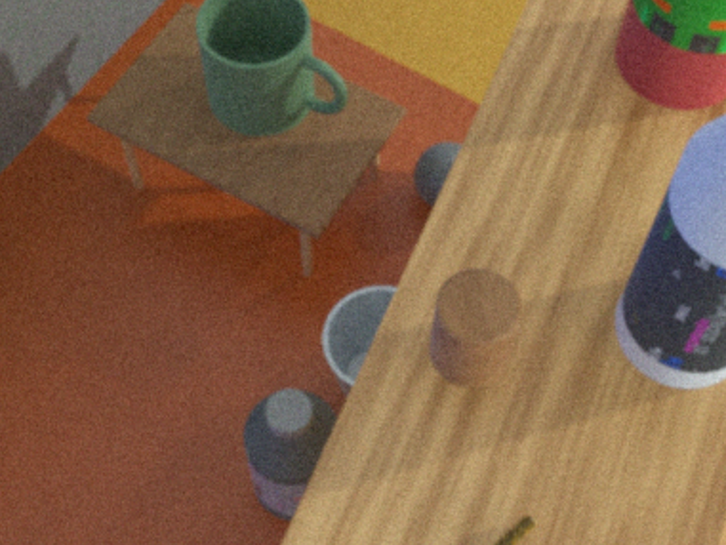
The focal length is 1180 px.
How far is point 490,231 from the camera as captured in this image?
50.6 cm

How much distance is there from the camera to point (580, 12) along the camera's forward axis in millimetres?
565

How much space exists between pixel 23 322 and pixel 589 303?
58.8cm

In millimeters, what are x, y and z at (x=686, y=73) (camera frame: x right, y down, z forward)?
(143, -88, 515)

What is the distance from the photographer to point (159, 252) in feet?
3.228

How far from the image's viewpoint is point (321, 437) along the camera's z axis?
79.0 centimetres

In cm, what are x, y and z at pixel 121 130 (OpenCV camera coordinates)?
(-18.5, -10.9, 92.3)

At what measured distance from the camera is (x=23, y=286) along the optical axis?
968 millimetres

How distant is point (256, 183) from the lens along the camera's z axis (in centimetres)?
90.1

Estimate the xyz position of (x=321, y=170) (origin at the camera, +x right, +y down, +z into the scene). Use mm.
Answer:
(-32, -78, 907)

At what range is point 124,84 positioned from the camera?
944 millimetres

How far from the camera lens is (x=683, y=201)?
0.386 m

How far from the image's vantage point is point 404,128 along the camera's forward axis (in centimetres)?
104.7
